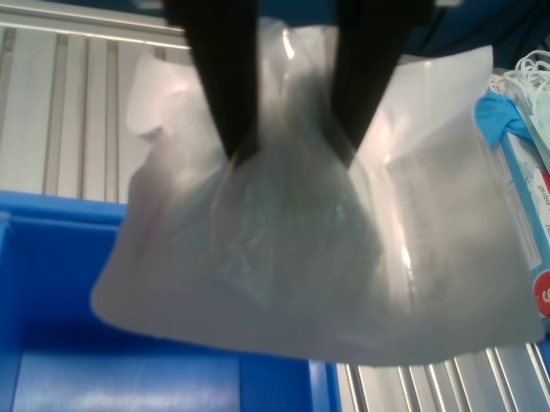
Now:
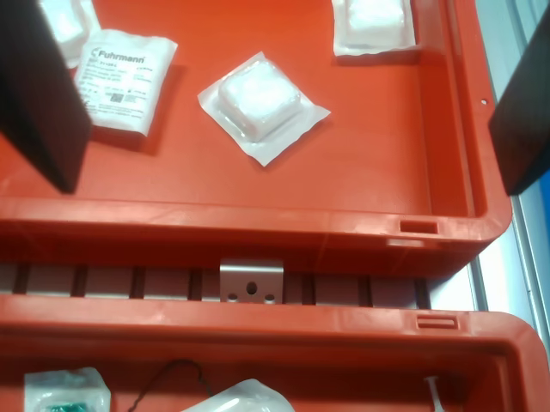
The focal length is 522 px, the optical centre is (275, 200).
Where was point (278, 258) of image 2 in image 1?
out of view
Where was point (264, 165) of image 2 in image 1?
out of view
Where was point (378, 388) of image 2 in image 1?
out of view
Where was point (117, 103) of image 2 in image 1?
out of view
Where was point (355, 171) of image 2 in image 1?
out of view
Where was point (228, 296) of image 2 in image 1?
out of view
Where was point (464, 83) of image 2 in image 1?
out of view
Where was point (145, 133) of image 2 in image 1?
out of view
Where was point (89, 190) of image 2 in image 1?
out of view
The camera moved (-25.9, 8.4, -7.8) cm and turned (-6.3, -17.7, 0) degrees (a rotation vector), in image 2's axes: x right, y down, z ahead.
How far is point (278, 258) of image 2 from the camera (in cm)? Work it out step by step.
Match in image 1: out of view, so can't triangulate
Depth ≈ 33.8 cm
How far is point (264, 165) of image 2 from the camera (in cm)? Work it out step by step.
Match in image 1: out of view, so can't triangulate
Depth ≈ 40.1 cm
